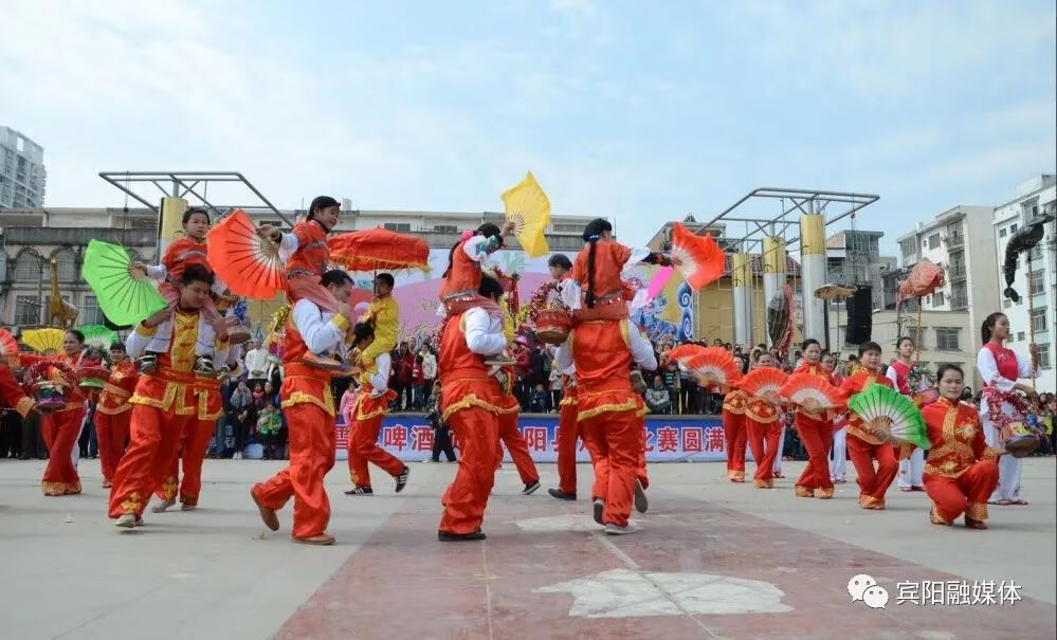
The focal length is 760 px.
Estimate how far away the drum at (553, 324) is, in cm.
488.3
